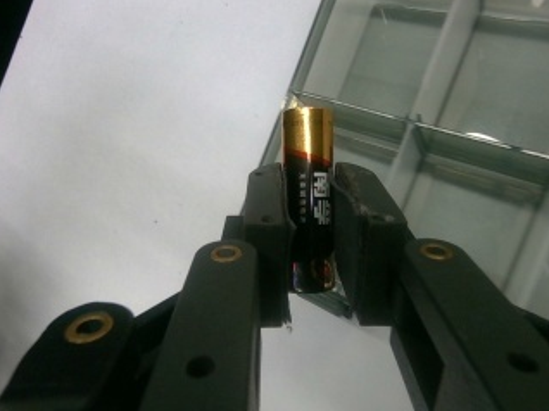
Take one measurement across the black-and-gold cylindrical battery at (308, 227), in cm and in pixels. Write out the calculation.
Actual size ≈ 4.3 cm
Endpoints: (307, 107), (309, 292)
Size in pixels = √((309 − 307)² + (292 − 107)²) = 185 px
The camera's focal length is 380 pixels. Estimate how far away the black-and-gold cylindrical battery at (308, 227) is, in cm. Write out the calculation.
Depth = focal length × actual size / size in pixels = 380 × 4.3 / 185 = 8.8 cm
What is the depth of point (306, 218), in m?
0.09
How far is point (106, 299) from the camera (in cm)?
22.9
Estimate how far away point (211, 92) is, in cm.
21.7
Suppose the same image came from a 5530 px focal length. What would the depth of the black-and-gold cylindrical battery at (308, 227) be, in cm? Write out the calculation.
Depth = focal length × actual size / size in pixels = 5530 × 4.3 / 185 = 128.5 cm
